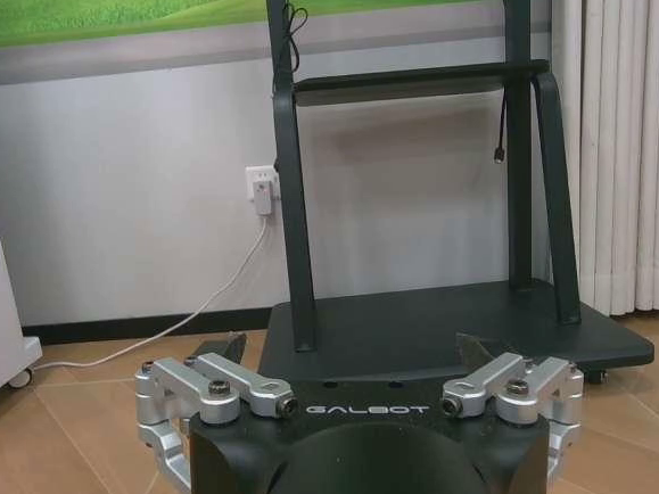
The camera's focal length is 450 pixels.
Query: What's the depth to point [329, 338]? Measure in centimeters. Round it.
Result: about 91 cm
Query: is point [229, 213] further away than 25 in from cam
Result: yep
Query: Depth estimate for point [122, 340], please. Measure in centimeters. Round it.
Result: about 121 cm
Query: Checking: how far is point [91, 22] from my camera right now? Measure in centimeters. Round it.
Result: about 106 cm
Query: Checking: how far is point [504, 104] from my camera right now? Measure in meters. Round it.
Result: about 1.02 m
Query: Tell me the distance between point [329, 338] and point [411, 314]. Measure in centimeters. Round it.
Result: about 21 cm
